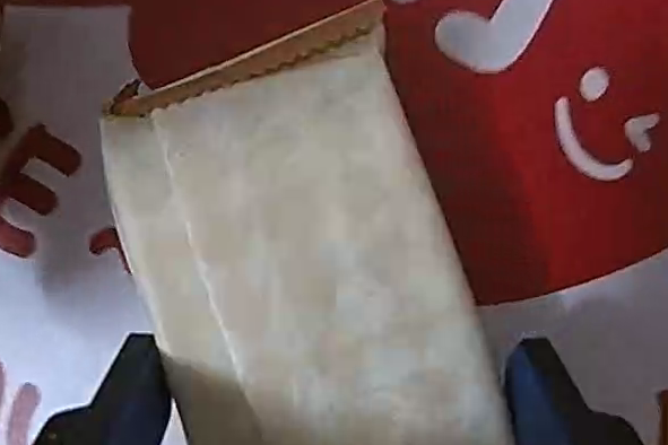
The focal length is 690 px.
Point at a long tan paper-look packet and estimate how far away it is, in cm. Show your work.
Location: (332, 372)
Endpoints: (183, 422), (478, 323)
Apparent size = sqrt((478 - 183)^2 + (422 - 323)^2) = 311 px
True size ≈ 5.2 cm
Distance from the camera = focal length * true size / apparent size = 690 * 5.2 / 311 = 11.5 cm
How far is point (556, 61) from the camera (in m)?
0.162
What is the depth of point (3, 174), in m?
0.163
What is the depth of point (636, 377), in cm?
14.3
